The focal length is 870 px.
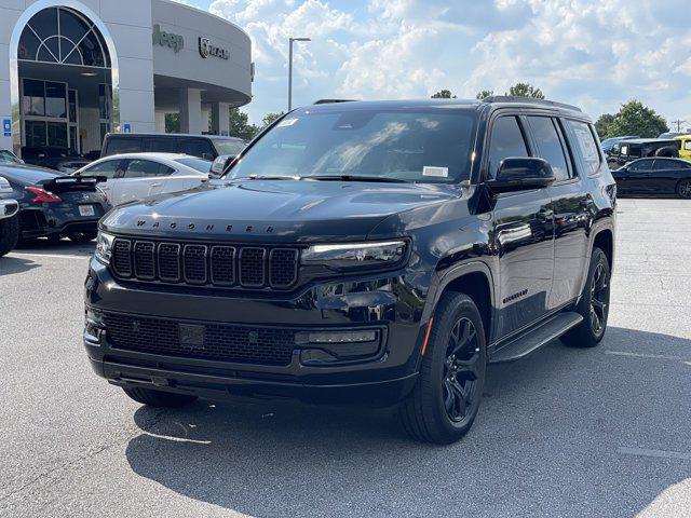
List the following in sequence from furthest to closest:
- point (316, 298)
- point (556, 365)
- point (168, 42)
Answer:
point (168, 42) → point (556, 365) → point (316, 298)

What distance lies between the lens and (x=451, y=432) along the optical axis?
4.62 meters

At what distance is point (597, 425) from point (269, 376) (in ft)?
7.10

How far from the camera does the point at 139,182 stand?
50.9 ft

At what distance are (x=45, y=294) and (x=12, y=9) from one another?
89.2ft

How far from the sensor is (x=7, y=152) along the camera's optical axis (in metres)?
20.2

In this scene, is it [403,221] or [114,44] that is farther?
[114,44]

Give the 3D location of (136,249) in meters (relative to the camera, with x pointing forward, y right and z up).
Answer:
(4.34, -1.04, 0.05)

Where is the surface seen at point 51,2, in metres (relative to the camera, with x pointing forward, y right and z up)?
(34.09, -11.48, 10.01)

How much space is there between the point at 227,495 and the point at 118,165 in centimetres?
1269

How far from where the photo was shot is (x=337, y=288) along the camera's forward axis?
4.03 m

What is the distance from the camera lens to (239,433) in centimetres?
484

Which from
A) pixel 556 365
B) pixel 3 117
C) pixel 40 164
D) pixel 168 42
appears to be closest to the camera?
pixel 556 365

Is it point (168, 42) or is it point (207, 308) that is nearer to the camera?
point (207, 308)

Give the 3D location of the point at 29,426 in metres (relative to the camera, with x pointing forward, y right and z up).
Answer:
(4.95, -1.79, -0.95)

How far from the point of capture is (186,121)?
47.8 metres

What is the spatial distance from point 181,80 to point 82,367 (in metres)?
38.8

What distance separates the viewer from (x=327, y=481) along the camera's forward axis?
415cm

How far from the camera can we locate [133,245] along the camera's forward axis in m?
4.36

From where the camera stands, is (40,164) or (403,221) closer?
(403,221)

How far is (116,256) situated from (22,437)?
3.92ft

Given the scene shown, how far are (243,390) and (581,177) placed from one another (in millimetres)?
3863

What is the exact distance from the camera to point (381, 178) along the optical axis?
5223 millimetres
